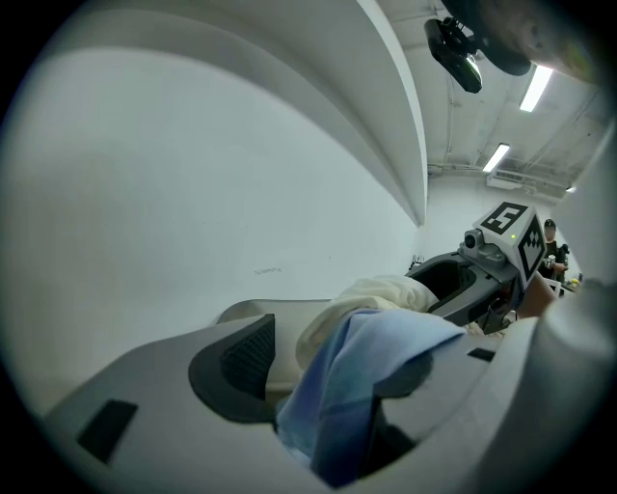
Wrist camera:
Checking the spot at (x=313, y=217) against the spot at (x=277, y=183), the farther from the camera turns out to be the spot at (x=313, y=217).
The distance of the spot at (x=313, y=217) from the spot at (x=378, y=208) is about 41.5 centimetres.
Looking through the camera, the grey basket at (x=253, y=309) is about 20.9 centimetres away.
